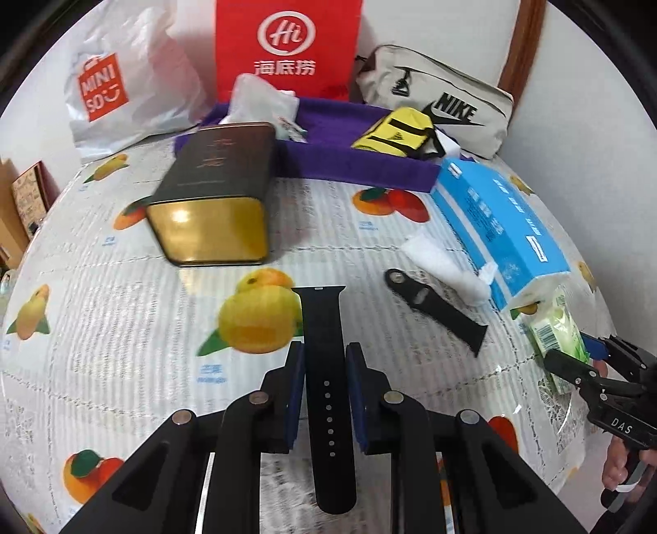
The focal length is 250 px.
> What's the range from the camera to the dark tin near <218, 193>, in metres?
0.125 metres.
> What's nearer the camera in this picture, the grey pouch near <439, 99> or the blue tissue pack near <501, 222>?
The blue tissue pack.
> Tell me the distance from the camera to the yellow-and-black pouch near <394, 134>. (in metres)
0.276 metres.
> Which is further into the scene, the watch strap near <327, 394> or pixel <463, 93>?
Pixel <463, 93>.
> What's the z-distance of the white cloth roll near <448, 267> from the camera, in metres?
0.184 metres.
